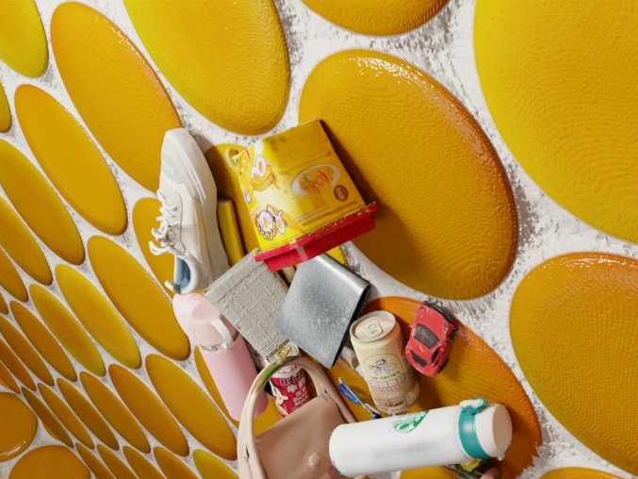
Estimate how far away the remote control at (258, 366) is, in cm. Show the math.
Opposite edges: (247, 339), (268, 397)
Actual size across the view ≈ 9.4 cm
Size in the image = √((268 - 247)² + (397 - 339)²) = 62 px
Focal length ≈ 860 px
Depth = focal length × actual size / size in the image = 860 × 9.4 / 62 = 130.4 cm
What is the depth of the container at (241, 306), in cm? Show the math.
Opposite edges: (225, 271), (288, 341)
Actual size across the view ≈ 11.9 cm
Size in the image = √((288 - 225)² + (341 - 271)²) = 94 px
Depth = focal length × actual size / size in the image = 860 × 11.9 / 94 = 108.9 cm
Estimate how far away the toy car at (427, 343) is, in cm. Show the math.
Opposite edges: (439, 305), (421, 373)
Actual size across the view ≈ 7.7 cm
Size in the image = √((439 - 421)² + (373 - 305)²) = 70 px
Depth = focal length × actual size / size in the image = 860 × 7.7 / 70 = 94.6 cm
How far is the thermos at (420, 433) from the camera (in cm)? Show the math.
Opposite edges: (328, 448), (511, 425)
Actual size across the view ≈ 21.3 cm
Size in the image = √((511 - 328)² + (448 - 425)²) = 184 px
Depth = focal length × actual size / size in the image = 860 × 21.3 / 184 = 99.6 cm
